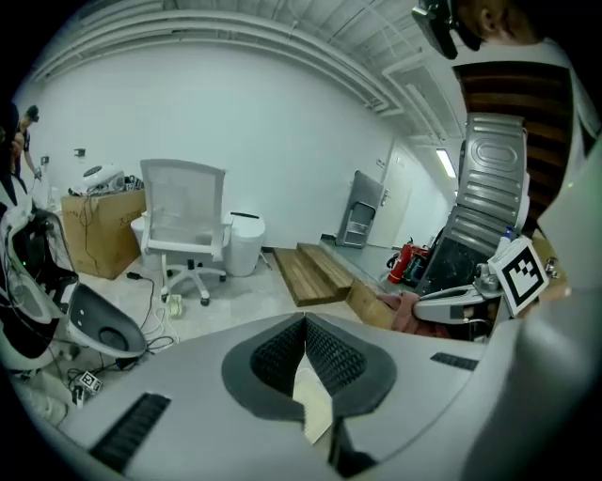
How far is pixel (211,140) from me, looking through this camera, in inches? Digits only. 46
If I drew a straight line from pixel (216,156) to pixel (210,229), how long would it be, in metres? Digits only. 1.05
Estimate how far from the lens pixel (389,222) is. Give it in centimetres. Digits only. 269
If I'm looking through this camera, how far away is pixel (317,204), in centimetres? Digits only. 192
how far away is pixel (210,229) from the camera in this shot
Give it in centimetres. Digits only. 75
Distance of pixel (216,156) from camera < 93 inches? Yes
